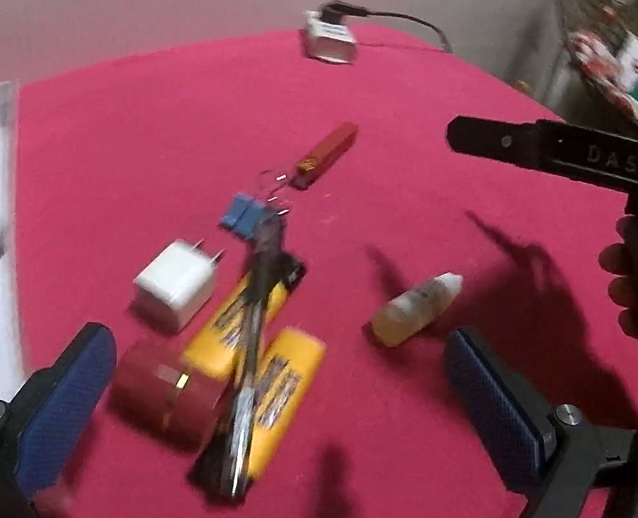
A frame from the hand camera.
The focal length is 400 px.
Could you figure out which of the blurred red cylindrical container located at <164, 396> and pixel <485, 425> is farther away? Return JSON.

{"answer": "blurred red cylindrical container located at <164, 396>"}

How far into the scene is pixel <431, 504>, counting from the camera in cm? Return JSON.

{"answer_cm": 14.6}

does the camera sit more than 21 centimetres from pixel <304, 380>
Return JSON.

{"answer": false}

Tell me how far into the scene pixel <460, 511> sits, measured from the camera. Report lengths in cm. Return JSON.

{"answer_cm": 14.4}

Is pixel <78, 71> less than 10 centimetres away from where the picture was taken? Return JSON.

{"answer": false}

Can you see whether pixel <355, 62> or pixel <319, 480> is farther from the camera? Return JSON.

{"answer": "pixel <355, 62>"}

Estimate the real-world distance between the blurred red cylindrical container located at <164, 396> and pixel <304, 380>. Report lengths in cm. Return JSON.

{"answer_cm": 5.9}

